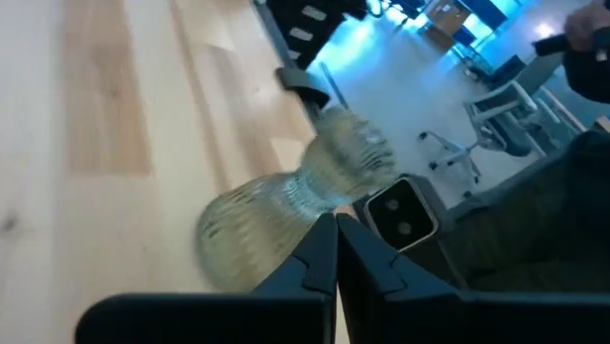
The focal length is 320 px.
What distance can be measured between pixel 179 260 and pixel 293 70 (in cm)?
22.3

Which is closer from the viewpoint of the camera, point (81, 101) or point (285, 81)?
point (81, 101)

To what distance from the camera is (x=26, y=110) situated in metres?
0.15

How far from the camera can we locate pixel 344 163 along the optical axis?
0.360ft

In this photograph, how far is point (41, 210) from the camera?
0.436 ft

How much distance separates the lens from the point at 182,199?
17.3 cm

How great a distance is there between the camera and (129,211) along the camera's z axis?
0.503 ft

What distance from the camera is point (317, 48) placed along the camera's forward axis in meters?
0.64

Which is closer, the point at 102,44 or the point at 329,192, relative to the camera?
the point at 329,192

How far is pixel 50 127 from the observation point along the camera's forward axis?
0.15m

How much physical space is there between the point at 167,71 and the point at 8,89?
90 mm

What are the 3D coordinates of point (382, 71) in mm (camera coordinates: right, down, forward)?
(779, -1001, 3209)

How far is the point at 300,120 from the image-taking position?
28.6cm

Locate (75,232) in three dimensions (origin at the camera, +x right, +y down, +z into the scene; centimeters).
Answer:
(-9.7, 2.6, 13.5)

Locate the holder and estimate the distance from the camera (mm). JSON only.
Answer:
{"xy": [275, 206], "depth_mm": 139}

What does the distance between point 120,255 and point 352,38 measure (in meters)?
3.52

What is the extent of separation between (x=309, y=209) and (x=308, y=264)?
6.5cm

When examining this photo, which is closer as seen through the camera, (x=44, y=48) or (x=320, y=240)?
(x=320, y=240)
